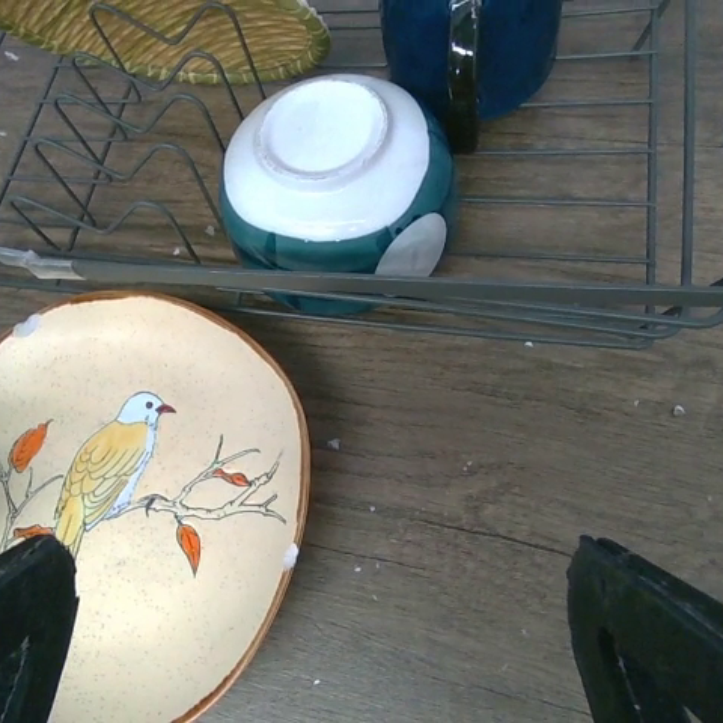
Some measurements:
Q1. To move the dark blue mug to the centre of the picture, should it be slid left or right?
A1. left

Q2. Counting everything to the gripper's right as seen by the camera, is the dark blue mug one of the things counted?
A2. yes

